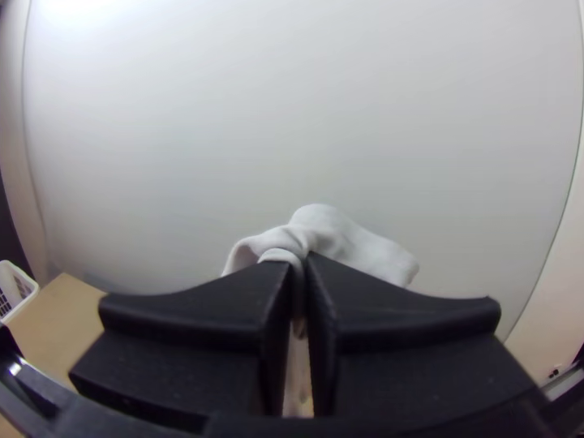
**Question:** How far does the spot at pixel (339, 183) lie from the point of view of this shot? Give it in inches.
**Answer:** The camera is separated from the spot at pixel (339, 183) by 21.7 inches.

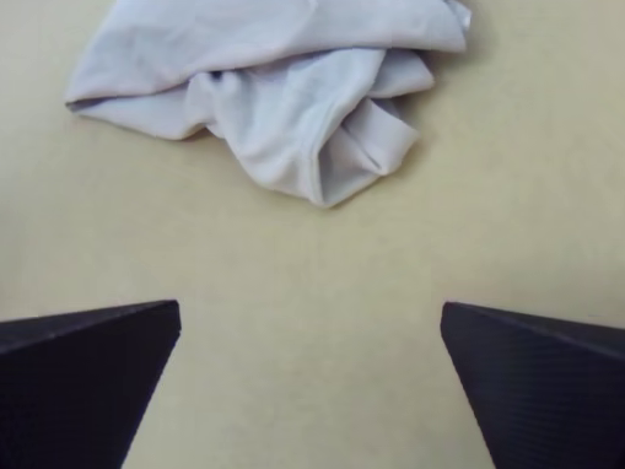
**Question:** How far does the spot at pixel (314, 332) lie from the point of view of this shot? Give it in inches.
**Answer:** The camera is separated from the spot at pixel (314, 332) by 8.8 inches.

